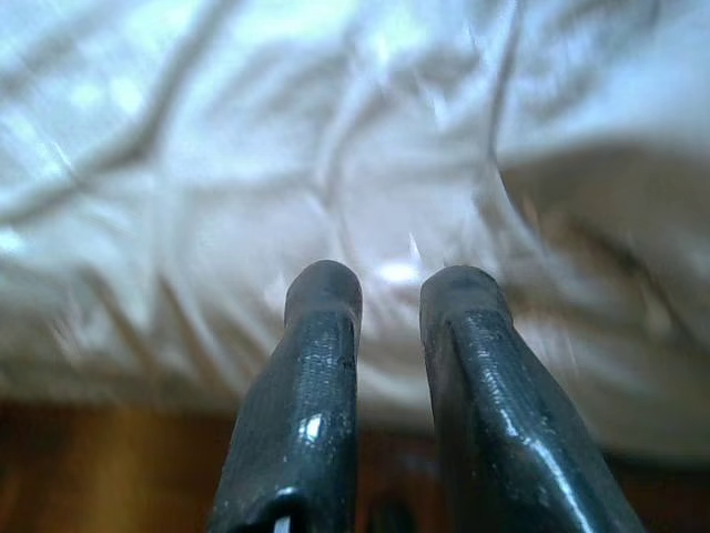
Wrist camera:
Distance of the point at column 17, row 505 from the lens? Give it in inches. 32.8 inches
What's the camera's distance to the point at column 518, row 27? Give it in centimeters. 38.9 centimeters
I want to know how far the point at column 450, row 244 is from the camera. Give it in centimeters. 32.9 centimeters
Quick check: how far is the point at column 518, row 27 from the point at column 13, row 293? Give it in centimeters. 46.7 centimeters
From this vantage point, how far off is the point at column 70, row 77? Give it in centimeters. 37.8 centimeters
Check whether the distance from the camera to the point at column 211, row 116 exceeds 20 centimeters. Yes
